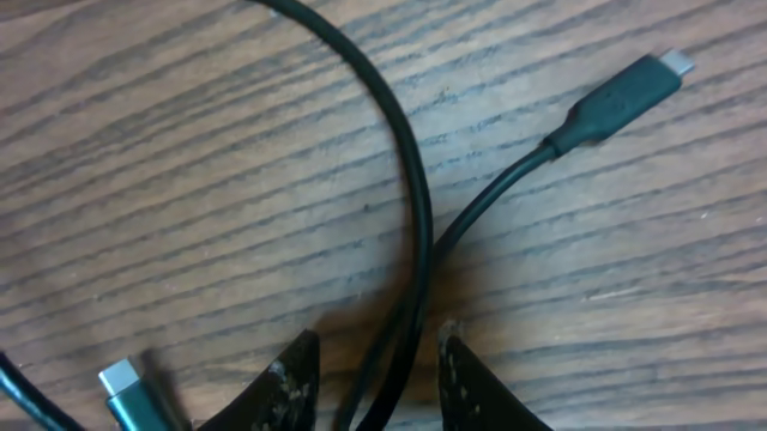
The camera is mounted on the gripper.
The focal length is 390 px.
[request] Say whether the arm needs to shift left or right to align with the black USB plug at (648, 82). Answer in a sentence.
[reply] The lateral correction needed for the black USB plug at (648, 82) is to the right.
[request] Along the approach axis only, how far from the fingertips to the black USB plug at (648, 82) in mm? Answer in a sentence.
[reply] The forward distance from the fingertips along the gripper's axis to the black USB plug at (648, 82) is 34 millimetres.
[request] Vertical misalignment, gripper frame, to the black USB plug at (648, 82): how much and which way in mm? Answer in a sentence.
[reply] Looking through the wrist camera, the vertical separation between the gripper's forward line and the black USB plug at (648, 82) is 60 millimetres up.
